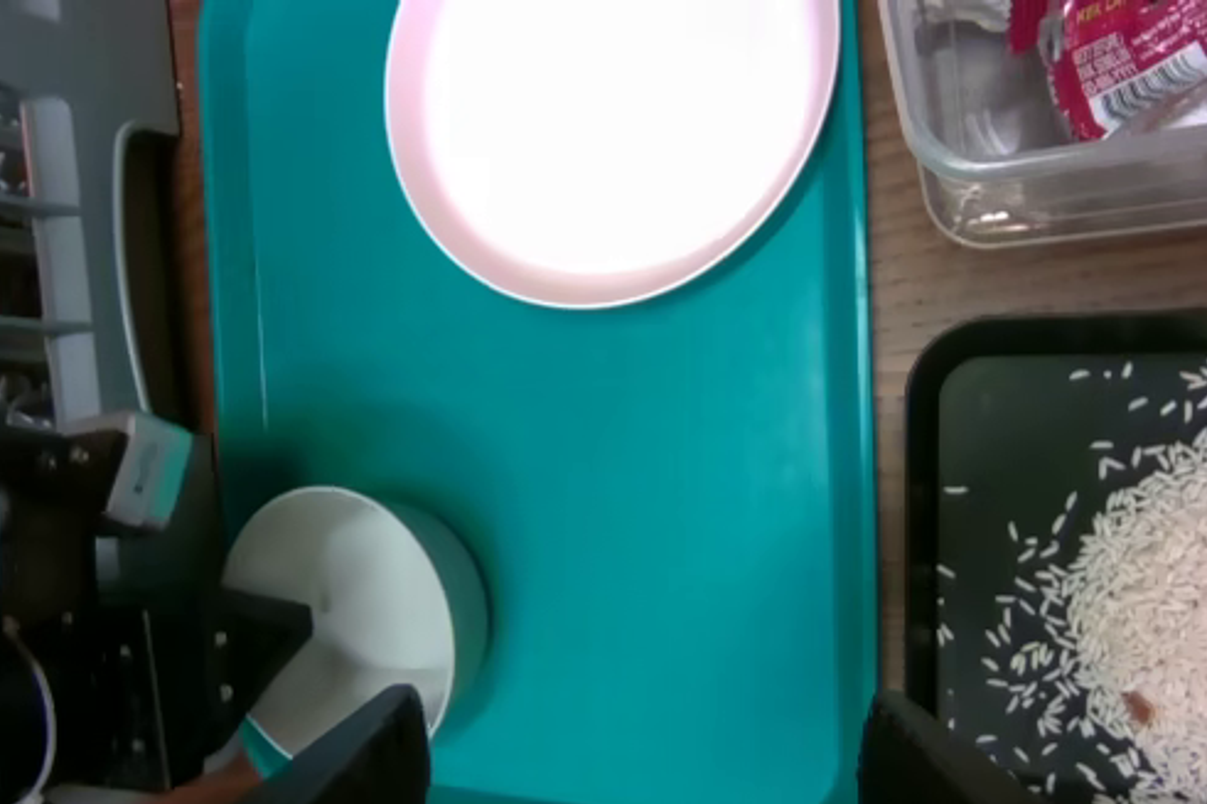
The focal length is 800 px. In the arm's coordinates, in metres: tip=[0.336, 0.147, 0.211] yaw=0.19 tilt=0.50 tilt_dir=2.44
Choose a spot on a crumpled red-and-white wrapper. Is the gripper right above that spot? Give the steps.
Crumpled red-and-white wrapper: at (1139, 57)
Where the gripper would land: (829, 507)
Offset right in the picture ≈ 0.088 m
Offset up in the picture ≈ 0.134 m
Picture right, in the arm's axes = (cos(yaw), sin(yaw)) = (cos(0.19), sin(0.19)) = (0.982, 0.189)
Picture up, in the arm's axes = (-sin(yaw), cos(yaw)) = (-0.189, 0.982)
Move = offset right * picture right + offset up * picture up = 0.088 * (0.982, 0.189) + 0.134 * (-0.189, 0.982) = (0.061, 0.148) m
Goal = tip + move = (0.336, 0.147) + (0.061, 0.148) = (0.397, 0.295) m
Distance to move = sqrt(0.061^2 + 0.148^2) = 0.160 m
Lined up (within 0.02 m)? 0.160 >= 0.02, so no
